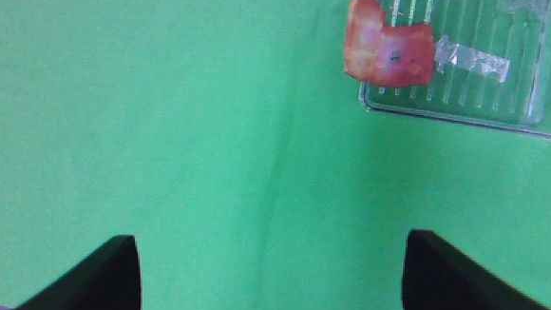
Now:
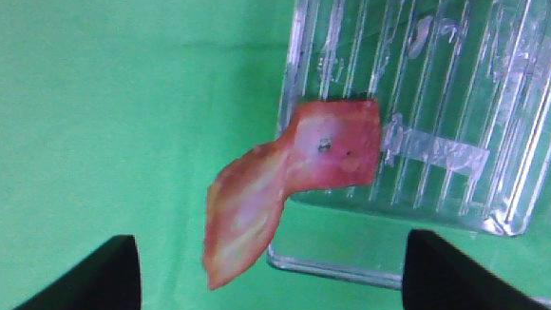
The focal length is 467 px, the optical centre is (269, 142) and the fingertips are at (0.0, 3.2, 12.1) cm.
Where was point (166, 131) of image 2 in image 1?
[282, 51]
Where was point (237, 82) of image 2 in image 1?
[334, 16]
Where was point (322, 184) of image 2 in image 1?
[394, 84]
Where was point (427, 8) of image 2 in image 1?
out of view
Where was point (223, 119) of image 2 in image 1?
[323, 42]
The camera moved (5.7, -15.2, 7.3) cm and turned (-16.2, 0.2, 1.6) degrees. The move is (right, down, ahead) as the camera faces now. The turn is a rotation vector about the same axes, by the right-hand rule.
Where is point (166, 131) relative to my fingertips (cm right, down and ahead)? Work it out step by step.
Same point in image 1: (282, 51)
Lens distortion: small
Without the rotation = (282, 51) rotated by (16.2, -0.2, -1.6) degrees = (277, -99)
Parallax in y = -99 − 131 = -230 px
Pixels from centre = -99 − 142 = -241 px
Depth = (focal length × move down − pixels from centre × move ahead) ÷ parallax = (467 × (-15.2) − (-241) × 7.3) ÷ (-230) = (-7098.4 − (-1759.3)) ÷ (-230) = -5339.1 ÷ (-230) = 23.2 cm
Right of the camera = (x − centre x) × depth ÷ focal length = (166 − 269) × 23.2 ÷ 467 = -5.1 cm
Down from the camera = (y − centre y) × depth ÷ focal length = (131 − 142) × 23.2 ÷ 467 = -0.5 cm
Offset = (right, down, depth) − fingertips = (-5.1, -0.5, 23.2) − (0.0, 3.2, 12.1) = (-5.1, -3.7, 11.1) cm
Between the fingers? no
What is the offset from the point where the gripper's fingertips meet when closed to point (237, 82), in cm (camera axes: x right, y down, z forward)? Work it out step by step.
Same point in image 1: (334, 16)
Lens distortion: small
Without the rotation = (334, 16) rotated by (16.2, -0.2, -1.6) degrees = (335, -144)
Parallax in y = -144 − 82 = -226 px
Pixels from centre = -144 − 142 = -286 px
Depth = (focal length × move down − pixels from centre × move ahead) ÷ parallax = (467 × (-15.2) − (-286) × 7.3) ÷ (-226) = (-7098.4 − (-2087.8)) ÷ (-226) = -5010.6 ÷ (-226) = 22.2 cm
Right of the camera = (x − centre x) × depth ÷ focal length = (237 − 269) × 22.2 ÷ 467 = -1.5 cm
Down from the camera = (y − centre y) × depth ÷ focal length = (82 − 142) × 22.2 ÷ 467 = -2.9 cm
Offset = (right, down, depth) − fingertips = (-1.5, -2.9, 22.2) − (0.0, 3.2, 12.1) = (-1.5, -6.1, 10.1) cm
Between the fingers? no
